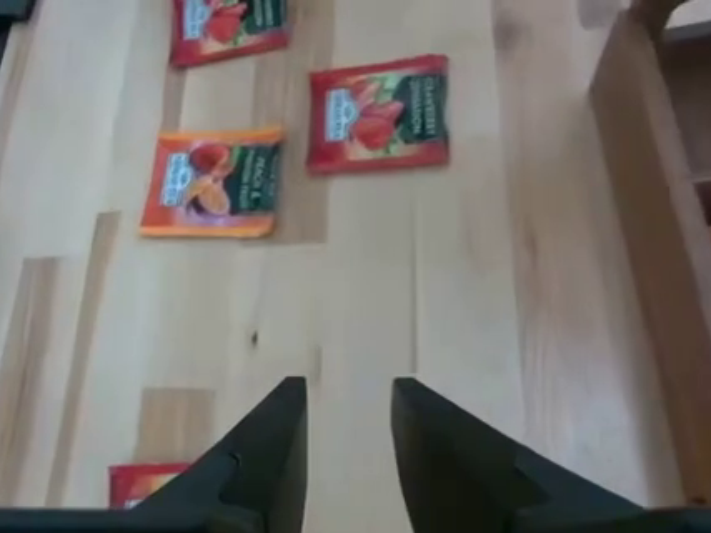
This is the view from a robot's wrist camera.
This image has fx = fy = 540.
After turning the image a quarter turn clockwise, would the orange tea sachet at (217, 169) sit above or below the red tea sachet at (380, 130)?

Above

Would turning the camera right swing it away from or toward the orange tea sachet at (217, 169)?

Away from

